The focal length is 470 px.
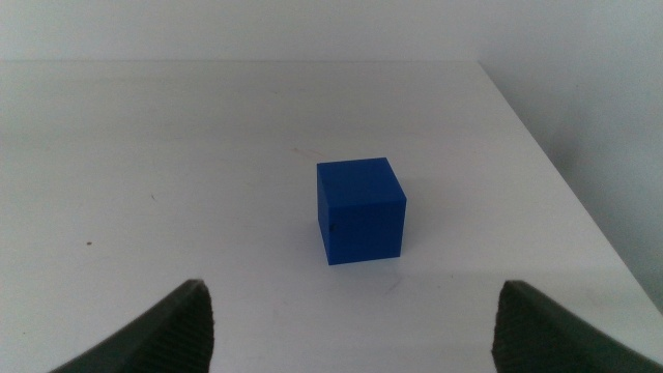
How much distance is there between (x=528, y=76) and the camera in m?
0.632

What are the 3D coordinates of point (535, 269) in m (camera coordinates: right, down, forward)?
(0.138, 0.053, 0.308)

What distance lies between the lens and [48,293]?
29.3cm

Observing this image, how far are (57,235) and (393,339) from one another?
248mm

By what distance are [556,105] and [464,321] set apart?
1.611 feet

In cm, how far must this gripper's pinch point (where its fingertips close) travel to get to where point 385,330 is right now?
16.1

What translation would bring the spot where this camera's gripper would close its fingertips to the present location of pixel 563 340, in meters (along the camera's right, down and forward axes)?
(0.037, -0.004, -0.031)

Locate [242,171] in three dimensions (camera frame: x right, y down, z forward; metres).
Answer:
(-0.071, -0.015, 0.408)

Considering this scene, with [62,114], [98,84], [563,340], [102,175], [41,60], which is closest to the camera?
[563,340]

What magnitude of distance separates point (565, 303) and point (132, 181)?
335 millimetres

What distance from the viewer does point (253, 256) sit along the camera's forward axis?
32.0cm

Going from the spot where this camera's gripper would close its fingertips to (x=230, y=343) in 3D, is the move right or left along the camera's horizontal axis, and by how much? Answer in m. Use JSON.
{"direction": "left", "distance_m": 0.060}

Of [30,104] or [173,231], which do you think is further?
[30,104]

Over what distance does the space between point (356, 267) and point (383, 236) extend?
29mm

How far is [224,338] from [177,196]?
0.493ft

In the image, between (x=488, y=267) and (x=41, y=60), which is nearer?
(x=488, y=267)

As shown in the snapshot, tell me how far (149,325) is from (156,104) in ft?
1.558

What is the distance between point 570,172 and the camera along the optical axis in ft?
2.087

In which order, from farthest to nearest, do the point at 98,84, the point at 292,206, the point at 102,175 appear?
the point at 98,84 > the point at 102,175 > the point at 292,206

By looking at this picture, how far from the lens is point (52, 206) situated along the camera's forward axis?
36.8cm

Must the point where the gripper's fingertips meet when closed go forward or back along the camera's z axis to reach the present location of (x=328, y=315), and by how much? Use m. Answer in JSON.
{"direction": "forward", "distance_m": 0.160}

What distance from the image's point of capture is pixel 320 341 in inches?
10.36

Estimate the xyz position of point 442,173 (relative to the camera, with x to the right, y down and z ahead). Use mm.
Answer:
(102, -13, 404)

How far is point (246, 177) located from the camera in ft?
1.314

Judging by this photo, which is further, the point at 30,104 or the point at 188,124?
the point at 30,104

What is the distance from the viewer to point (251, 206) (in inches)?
14.45

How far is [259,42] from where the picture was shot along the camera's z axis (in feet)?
2.014
